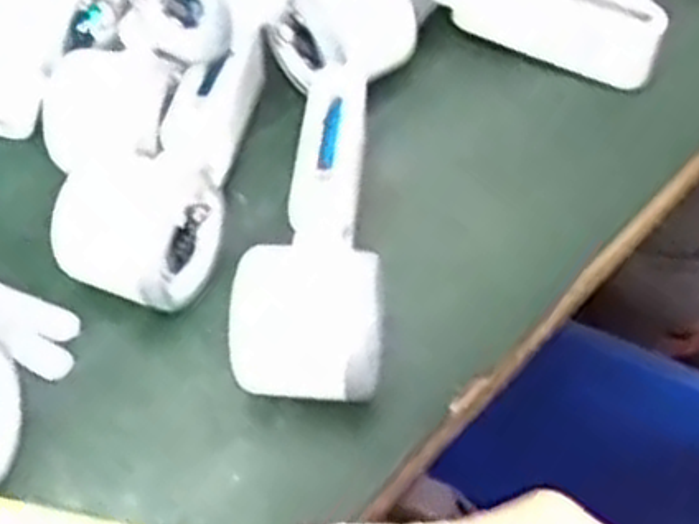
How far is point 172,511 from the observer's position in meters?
0.444

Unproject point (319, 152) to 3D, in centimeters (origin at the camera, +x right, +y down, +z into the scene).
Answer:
(-1.3, -4.7, 49.6)

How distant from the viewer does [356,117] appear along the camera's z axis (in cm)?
53.6

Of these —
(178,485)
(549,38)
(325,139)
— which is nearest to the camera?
(178,485)

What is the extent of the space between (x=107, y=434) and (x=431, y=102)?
236 millimetres

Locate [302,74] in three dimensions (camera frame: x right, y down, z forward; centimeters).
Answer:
(-2.3, -9.3, 57.6)

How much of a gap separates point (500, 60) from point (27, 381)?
28.9 cm

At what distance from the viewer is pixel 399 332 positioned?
1.600 feet

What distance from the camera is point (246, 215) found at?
537 millimetres

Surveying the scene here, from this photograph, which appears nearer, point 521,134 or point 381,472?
point 381,472

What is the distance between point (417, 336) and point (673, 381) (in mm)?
452

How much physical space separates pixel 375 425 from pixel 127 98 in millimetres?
185

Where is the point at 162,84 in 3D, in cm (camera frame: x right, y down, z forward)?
(-8.4, -8.0, 52.1)

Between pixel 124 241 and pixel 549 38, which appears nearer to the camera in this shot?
pixel 124 241

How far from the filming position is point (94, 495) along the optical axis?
17.31 inches

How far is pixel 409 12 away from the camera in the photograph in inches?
22.14

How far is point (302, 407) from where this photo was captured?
457 mm

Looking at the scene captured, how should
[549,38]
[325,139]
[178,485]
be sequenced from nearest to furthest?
1. [178,485]
2. [325,139]
3. [549,38]

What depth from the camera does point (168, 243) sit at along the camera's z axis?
0.475 metres

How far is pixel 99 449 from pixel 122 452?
1.3 centimetres

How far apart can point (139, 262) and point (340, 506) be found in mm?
129

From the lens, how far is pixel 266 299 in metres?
0.448
